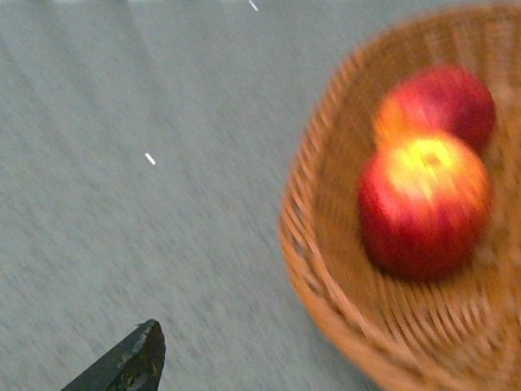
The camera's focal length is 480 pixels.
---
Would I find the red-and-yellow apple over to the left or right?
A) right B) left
A

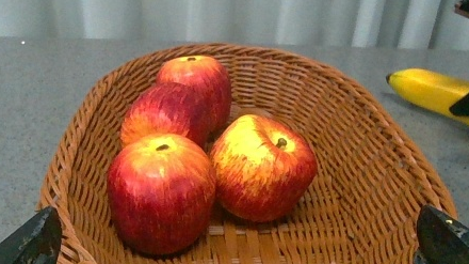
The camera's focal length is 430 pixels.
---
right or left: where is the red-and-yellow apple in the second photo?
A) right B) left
B

